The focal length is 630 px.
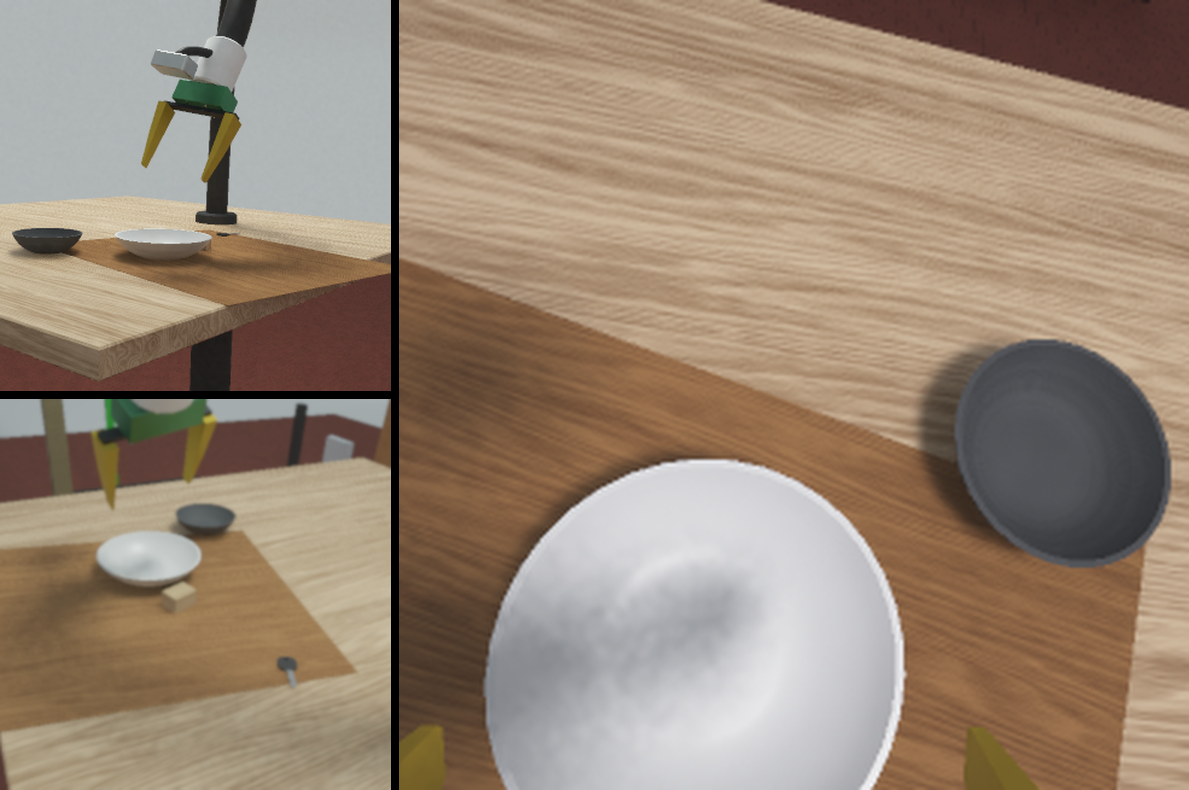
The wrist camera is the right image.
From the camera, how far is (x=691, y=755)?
0.225 metres

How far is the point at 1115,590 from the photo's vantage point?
0.923 feet

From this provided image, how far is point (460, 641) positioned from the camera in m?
0.228

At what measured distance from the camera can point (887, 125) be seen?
350 millimetres

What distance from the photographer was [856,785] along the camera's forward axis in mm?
209

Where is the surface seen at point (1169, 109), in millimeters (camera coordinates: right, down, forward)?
(232, -174, 396)

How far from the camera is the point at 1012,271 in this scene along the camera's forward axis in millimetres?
332

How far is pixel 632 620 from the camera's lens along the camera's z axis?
237mm

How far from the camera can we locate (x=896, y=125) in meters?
0.352

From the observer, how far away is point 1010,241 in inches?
13.34
